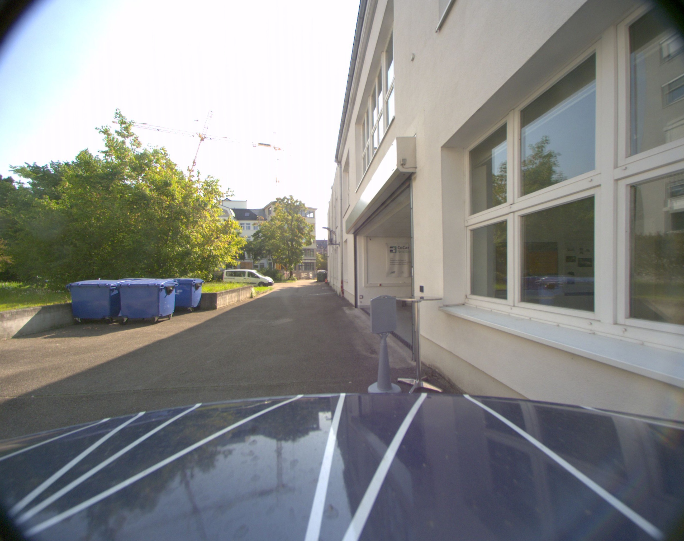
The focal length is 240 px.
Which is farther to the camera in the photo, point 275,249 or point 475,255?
point 275,249

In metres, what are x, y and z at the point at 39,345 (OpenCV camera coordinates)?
(-7.25, 1.72, 5.73)

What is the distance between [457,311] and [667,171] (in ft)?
7.02

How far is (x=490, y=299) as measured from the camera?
3224 millimetres

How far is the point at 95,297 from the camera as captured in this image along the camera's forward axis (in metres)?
7.09

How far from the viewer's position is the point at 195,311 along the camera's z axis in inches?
391

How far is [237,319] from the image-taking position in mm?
8807

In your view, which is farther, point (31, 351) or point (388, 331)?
point (31, 351)

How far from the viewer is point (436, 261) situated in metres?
3.25

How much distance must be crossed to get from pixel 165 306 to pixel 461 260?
860cm

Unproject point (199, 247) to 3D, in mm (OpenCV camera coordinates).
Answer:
(-7805, -1414, 13072)

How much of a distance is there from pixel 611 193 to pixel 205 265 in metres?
16.3

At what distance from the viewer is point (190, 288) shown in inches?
356

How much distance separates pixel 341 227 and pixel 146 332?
10.4 metres

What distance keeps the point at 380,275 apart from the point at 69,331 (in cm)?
1035

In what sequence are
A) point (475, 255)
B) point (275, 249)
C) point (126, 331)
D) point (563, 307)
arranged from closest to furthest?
point (475, 255) → point (563, 307) → point (126, 331) → point (275, 249)

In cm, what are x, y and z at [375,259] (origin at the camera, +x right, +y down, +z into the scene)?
(137, -58, 1036)

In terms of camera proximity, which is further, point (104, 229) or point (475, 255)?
point (104, 229)

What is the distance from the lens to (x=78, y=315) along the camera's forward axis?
279 inches

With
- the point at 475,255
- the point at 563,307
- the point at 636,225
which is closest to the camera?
the point at 636,225

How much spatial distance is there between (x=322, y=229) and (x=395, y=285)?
673 cm

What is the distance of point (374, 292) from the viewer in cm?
1034

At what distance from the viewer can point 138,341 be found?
6036mm
